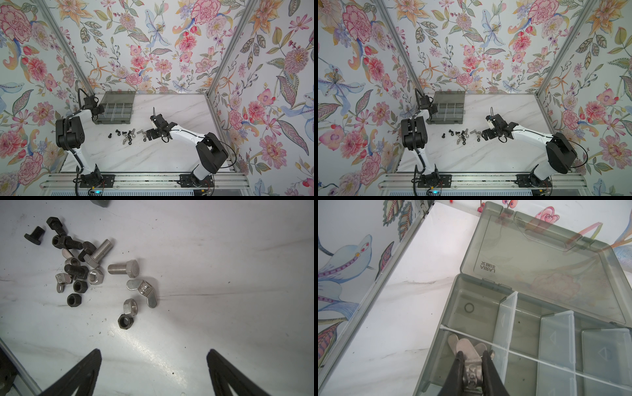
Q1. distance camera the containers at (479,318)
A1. 0.174 metres

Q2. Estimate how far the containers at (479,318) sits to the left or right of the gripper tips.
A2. 0.011 metres right

